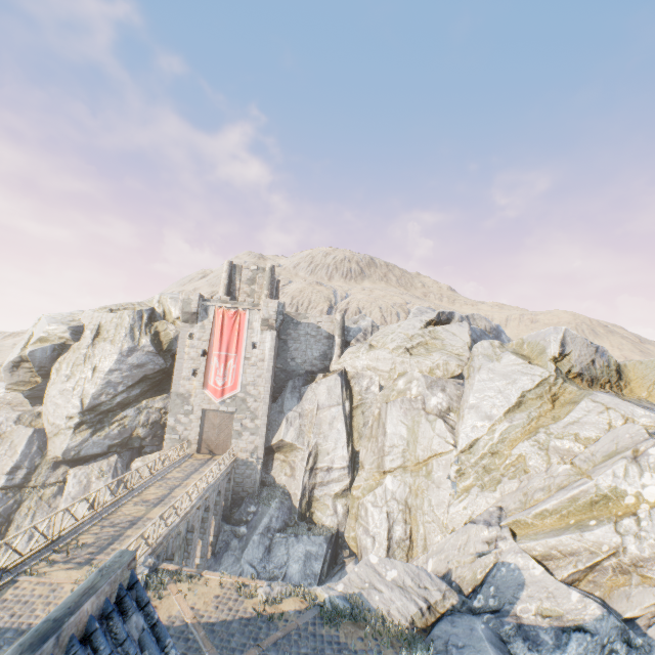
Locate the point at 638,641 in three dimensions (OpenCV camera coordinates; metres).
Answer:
(8.40, 8.49, 8.86)

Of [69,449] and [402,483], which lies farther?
[69,449]

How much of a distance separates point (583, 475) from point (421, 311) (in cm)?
2764

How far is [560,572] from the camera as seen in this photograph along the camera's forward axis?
11531mm

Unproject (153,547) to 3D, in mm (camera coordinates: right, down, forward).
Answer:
(-7584, 9541, 14234)

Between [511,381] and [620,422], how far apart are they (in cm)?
563

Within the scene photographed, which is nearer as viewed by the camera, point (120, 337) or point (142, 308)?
point (120, 337)

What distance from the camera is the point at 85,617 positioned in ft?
7.57

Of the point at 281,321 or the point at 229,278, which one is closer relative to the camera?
the point at 281,321

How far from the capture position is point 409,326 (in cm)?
3341

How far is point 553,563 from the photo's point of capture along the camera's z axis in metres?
12.0

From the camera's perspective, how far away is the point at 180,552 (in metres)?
17.8

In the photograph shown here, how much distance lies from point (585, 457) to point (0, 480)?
134 ft

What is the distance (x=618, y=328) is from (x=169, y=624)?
287 ft

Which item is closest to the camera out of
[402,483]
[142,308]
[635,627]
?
[635,627]

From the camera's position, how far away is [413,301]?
251 ft

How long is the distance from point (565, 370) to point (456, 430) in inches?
302

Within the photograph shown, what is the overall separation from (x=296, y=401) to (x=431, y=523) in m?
16.4

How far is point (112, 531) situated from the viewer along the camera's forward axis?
1532 cm

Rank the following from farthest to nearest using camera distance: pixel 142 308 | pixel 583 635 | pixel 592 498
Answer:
pixel 142 308
pixel 592 498
pixel 583 635

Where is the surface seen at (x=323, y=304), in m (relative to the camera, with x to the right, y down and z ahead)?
(-0.79, -5.08, 72.25)

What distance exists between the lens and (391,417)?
25.2 meters

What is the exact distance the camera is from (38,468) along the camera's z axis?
93.4ft
